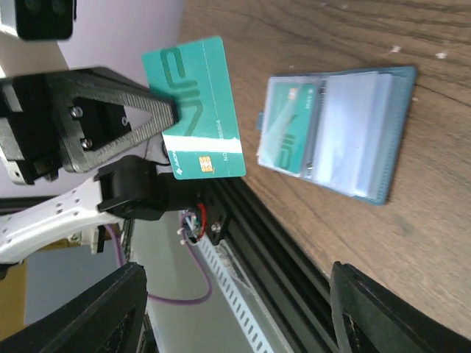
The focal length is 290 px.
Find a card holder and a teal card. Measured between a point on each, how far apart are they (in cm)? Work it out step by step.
Card holder: at (333, 125), depth ≈ 24.7 cm
Teal card: at (188, 73), depth ≈ 16.9 cm
Difference across the image ≈ 11.3 cm
Depth difference = 24.7 − 16.9 = 7.8 cm
Distance = √(difference across the image² + depth difference²) = √(11.3² + 7.8²) = 13.7 cm
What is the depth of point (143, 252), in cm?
78.2
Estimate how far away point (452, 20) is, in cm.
18.4
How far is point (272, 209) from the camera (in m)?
0.336
